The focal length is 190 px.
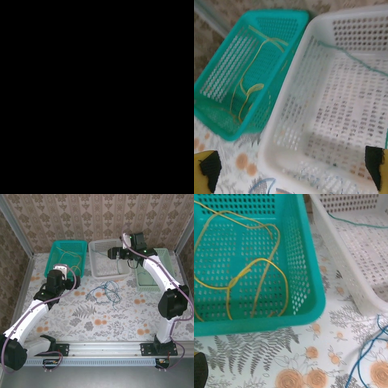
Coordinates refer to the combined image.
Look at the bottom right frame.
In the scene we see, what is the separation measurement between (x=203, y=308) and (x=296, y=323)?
0.196 meters

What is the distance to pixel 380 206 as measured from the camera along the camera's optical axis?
0.495 metres

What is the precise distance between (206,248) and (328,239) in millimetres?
258

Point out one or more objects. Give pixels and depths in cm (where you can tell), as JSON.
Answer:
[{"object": "yellow cable", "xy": [266, 260]}, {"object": "teal basket", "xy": [310, 308], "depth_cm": 24.5}]

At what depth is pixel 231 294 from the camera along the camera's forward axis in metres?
0.354

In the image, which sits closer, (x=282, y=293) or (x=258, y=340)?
(x=258, y=340)

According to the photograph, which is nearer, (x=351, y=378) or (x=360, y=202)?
(x=351, y=378)

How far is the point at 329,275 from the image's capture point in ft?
1.292

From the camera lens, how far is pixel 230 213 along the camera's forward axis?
17.59 inches

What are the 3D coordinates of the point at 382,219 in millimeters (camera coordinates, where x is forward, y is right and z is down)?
(494, 239, -187)

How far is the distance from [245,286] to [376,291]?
0.828 feet

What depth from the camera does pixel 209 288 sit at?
0.356 meters

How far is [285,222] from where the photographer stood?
42.0 cm

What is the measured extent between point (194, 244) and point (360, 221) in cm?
39.6

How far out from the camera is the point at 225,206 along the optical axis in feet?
1.448

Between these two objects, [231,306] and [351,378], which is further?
[231,306]

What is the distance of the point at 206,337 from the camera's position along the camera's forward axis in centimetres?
31.3

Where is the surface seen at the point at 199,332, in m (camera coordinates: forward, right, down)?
(0.212, -0.098, 0.045)
